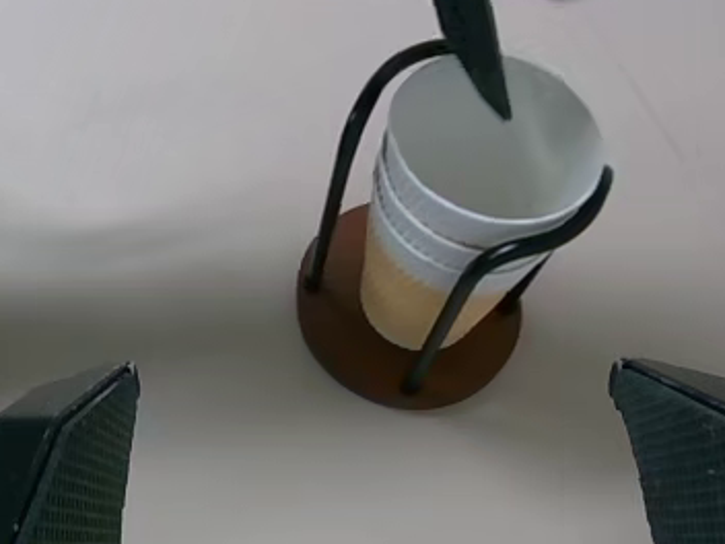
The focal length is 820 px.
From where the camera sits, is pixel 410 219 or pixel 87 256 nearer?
pixel 410 219

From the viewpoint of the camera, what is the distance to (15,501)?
6.5cm

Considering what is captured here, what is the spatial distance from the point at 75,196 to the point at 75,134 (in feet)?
0.121

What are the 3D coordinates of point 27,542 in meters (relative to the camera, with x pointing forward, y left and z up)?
(0.062, 0.027, -0.022)

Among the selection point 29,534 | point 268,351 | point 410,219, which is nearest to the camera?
point 29,534

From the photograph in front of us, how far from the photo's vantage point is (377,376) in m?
0.358

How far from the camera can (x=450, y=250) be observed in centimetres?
27.3

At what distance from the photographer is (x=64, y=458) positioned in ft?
0.237

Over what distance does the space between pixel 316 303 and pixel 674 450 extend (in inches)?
11.19

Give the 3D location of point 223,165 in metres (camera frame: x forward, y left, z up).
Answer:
(0.406, 0.070, 0.053)

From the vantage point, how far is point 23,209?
1.234 feet

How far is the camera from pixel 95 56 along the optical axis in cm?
42.4

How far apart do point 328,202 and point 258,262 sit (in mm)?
59

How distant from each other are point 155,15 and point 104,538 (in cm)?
40.9

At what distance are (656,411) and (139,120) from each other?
0.360 meters

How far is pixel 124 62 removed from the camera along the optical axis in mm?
426

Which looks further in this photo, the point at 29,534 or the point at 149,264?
the point at 149,264

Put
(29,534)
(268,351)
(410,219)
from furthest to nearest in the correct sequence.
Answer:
(268,351), (410,219), (29,534)

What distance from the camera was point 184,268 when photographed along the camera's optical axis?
375 mm

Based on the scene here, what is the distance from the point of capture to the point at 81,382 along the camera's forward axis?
0.089m

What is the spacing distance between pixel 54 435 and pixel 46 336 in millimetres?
298

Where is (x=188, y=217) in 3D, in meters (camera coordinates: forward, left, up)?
(0.389, 0.085, 0.026)

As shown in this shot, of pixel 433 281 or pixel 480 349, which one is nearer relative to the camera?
pixel 433 281
